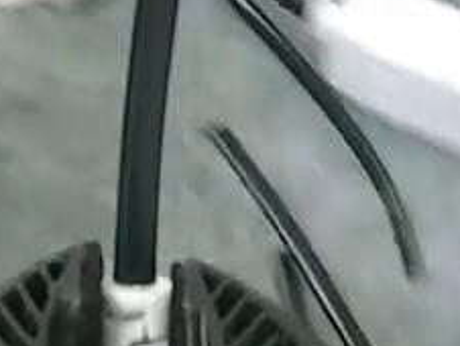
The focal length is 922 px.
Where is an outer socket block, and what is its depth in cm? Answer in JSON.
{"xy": [426, 64], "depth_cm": 24.0}
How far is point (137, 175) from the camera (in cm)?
12.6
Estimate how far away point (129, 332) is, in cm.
12.5
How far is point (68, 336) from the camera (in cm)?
11.4
